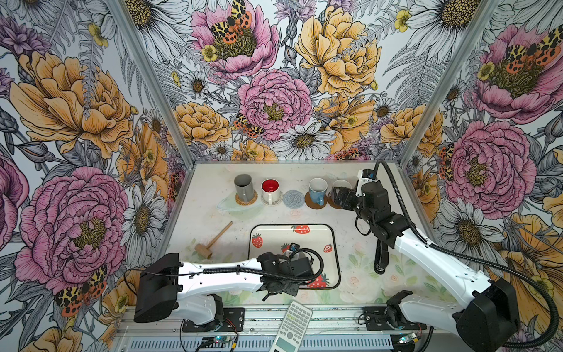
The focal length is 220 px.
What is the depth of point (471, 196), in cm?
82.0
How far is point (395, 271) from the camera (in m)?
0.863
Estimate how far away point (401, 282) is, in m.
0.836
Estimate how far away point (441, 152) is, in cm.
97.8
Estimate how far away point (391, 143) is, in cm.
120.8
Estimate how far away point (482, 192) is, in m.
0.775
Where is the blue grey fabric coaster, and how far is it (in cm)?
(293, 199), 107.9 cm
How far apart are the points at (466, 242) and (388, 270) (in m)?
0.308
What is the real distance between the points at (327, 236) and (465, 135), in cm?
66.4
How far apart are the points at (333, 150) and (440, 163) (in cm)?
50.0
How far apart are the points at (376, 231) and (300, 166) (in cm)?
72.8
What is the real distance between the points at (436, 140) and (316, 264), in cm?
77.9
